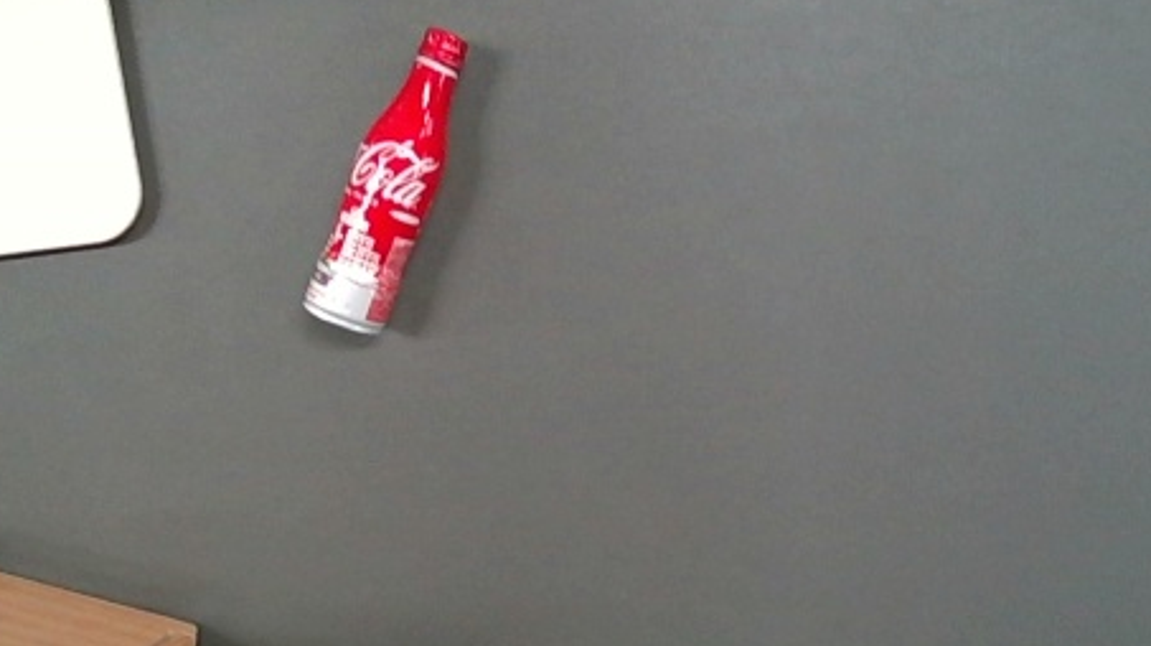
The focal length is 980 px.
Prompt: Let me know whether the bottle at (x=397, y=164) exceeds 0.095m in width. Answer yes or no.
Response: No

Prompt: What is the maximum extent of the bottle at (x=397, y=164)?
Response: 0.189m end to end.

